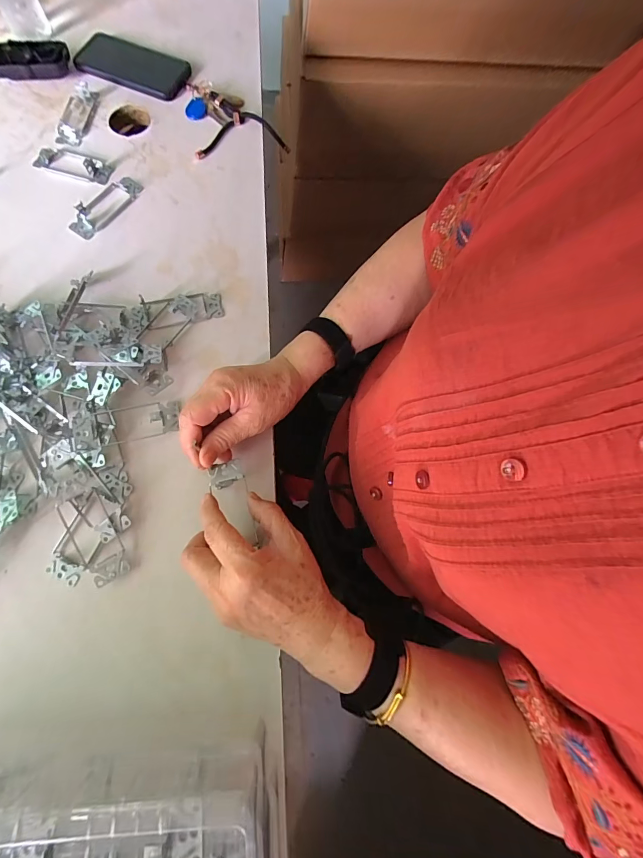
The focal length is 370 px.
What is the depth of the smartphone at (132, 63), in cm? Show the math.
Opposite edges: (81, 48), (187, 85)
Actual size across the view ≈ 16.8 cm
Apparent size = √((187 − 81)² + (85 − 48)²) = 112 px
Distance from the camera = focal length × actual size / apparent size = 370 × 16.8 / 112 = 55.5 cm
